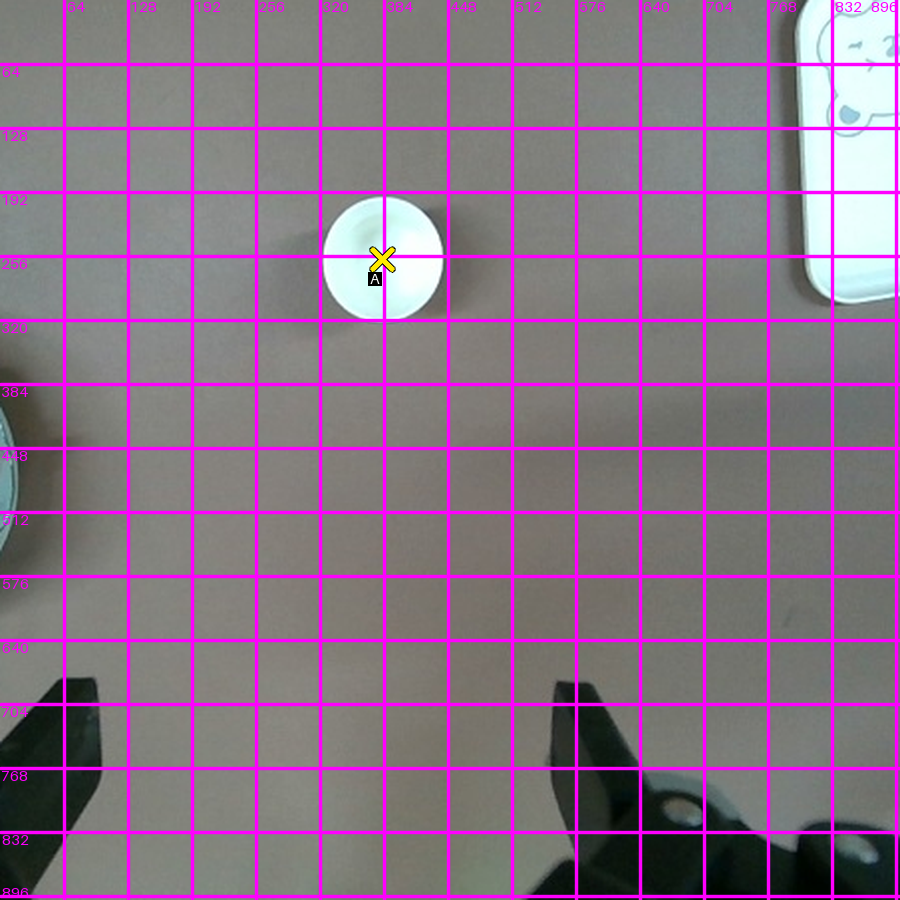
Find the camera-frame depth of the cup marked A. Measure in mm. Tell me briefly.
The depth of the cup marked A is 524 millimetres.

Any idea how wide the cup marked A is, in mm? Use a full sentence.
The width across the cup marked A works out to 79 millimetres.

